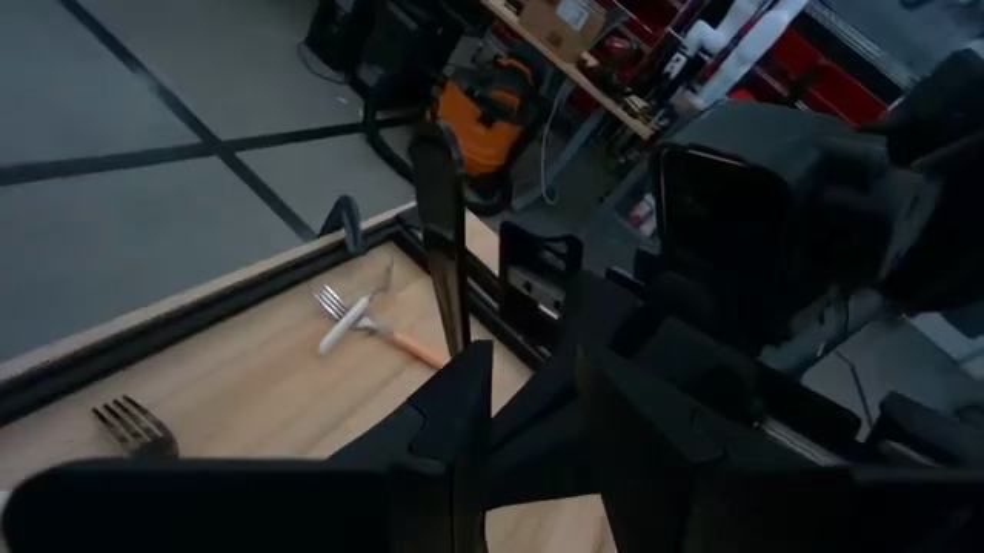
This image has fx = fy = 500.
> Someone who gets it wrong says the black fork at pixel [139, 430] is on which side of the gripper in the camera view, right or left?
right
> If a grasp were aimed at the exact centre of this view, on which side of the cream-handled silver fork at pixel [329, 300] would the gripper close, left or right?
right
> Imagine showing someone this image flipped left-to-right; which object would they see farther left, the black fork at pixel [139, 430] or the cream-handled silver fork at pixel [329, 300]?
the cream-handled silver fork
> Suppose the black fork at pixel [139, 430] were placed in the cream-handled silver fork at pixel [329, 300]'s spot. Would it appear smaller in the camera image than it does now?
yes
